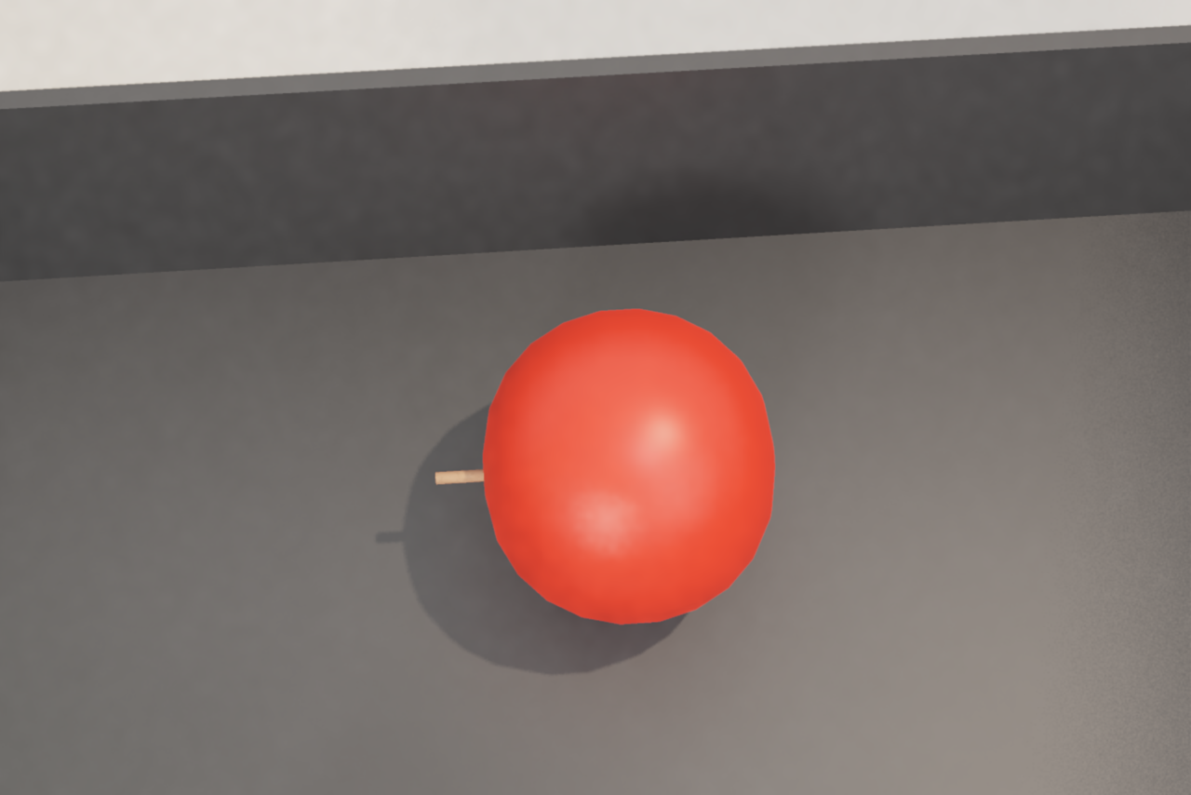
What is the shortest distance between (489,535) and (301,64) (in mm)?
1234

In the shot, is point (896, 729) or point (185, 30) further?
point (185, 30)

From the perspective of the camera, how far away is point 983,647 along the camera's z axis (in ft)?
1.19

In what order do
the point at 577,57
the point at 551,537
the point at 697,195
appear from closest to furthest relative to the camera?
the point at 551,537 < the point at 697,195 < the point at 577,57

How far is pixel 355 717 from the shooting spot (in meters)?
0.35

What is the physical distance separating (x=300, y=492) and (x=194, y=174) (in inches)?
2.97

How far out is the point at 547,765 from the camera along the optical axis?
351 millimetres

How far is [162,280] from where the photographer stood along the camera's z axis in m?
0.40

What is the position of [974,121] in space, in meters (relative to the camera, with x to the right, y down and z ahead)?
(0.084, -0.061, 0.363)

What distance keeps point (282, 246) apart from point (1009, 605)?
188 mm

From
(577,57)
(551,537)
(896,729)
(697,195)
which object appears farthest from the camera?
(577,57)

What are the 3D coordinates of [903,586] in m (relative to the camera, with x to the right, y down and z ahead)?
(0.069, 0.043, 0.368)

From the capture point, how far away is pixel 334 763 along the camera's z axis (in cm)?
35.1

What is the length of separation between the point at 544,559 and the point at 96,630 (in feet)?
0.36

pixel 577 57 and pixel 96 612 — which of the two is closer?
pixel 96 612

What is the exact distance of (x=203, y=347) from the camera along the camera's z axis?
39.1 centimetres

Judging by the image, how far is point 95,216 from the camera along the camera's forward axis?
0.37m

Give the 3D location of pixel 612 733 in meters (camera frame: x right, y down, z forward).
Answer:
(0.004, 0.073, 0.354)

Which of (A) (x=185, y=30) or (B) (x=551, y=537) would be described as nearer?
(B) (x=551, y=537)

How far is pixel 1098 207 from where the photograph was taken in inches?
15.84

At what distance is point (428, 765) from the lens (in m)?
0.35

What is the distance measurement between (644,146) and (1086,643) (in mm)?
147

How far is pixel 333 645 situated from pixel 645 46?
124.5 cm
